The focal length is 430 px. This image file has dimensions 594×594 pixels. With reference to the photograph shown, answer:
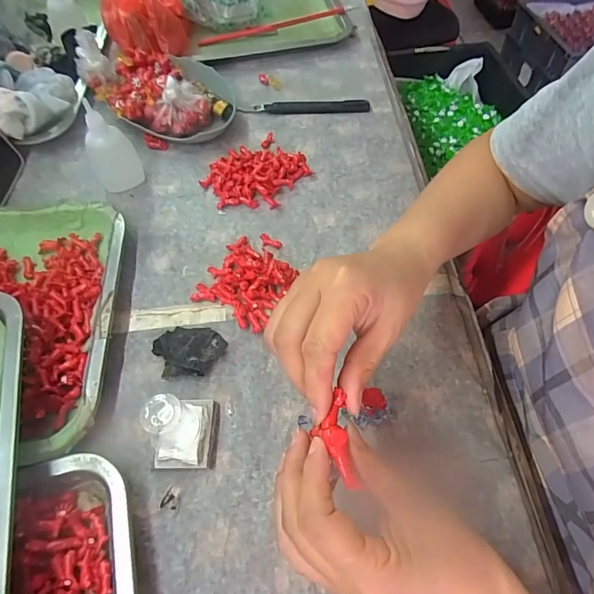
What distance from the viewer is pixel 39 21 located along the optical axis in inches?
21.88

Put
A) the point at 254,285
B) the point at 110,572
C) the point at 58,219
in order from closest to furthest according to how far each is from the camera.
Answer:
the point at 110,572 < the point at 254,285 < the point at 58,219

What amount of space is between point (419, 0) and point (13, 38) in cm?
88.1

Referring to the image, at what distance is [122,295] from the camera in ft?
1.300

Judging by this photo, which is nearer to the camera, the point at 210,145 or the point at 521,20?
the point at 210,145

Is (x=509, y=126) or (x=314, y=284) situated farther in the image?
(x=509, y=126)

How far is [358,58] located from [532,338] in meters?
0.448

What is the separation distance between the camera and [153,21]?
0.526m

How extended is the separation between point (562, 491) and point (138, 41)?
63.9 cm

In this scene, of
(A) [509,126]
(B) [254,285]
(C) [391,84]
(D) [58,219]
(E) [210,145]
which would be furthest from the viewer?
(C) [391,84]

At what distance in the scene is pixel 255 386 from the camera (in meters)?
0.345

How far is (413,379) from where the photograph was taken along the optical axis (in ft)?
1.120

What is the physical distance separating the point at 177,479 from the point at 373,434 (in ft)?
0.480

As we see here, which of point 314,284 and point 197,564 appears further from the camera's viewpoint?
point 197,564

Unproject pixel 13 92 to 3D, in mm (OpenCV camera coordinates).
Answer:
(-286, -208, 450)

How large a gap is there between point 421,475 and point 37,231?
0.412 meters

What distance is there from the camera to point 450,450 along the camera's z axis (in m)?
0.310

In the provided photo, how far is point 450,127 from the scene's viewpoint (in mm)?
837

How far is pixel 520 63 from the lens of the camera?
156.9 centimetres

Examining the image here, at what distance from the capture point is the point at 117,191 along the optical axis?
460 millimetres

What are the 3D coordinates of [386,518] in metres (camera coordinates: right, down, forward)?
(0.046, 0.112, 0.215)

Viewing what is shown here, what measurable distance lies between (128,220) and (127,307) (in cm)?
10.1

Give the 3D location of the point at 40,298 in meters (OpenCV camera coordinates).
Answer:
(-0.216, 0.001, 0.375)
